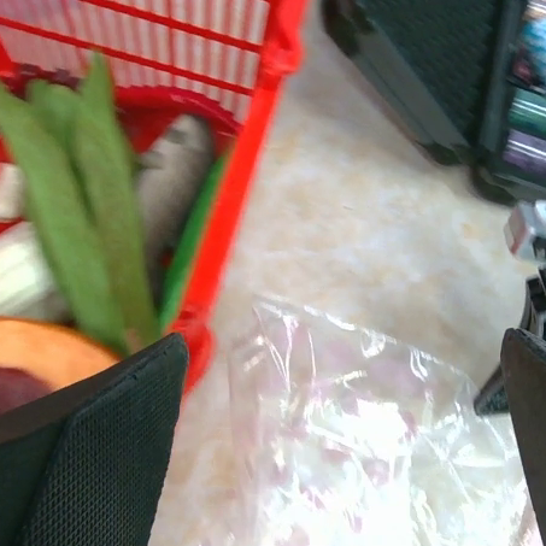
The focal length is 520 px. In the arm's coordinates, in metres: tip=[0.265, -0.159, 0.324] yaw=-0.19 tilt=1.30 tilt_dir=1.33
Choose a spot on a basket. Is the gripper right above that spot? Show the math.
Basket: at (198, 42)
Going straight down, the gripper lands at: (281, 451)
Offset right in the image ≈ -0.094 m
Offset up in the image ≈ 0.307 m
Image right, in the arm's axes = (cos(yaw), sin(yaw)) = (cos(-0.19), sin(-0.19)) = (0.982, -0.189)
Image up, in the arm's axes = (-sin(yaw), cos(yaw)) = (0.189, 0.982)
Move = offset right · image right + offset up · image up = -0.094 · (0.982, -0.189) + 0.307 · (0.189, 0.982) = (-0.034, 0.319) m
Goal = tip + move = (0.265, -0.159) + (-0.034, 0.319) = (0.231, 0.160) m
Distance to move = √((-0.034)² + 0.319²) = 0.321 m
Lined up (within 0.02 m)? 0.321 ≥ 0.02, so no
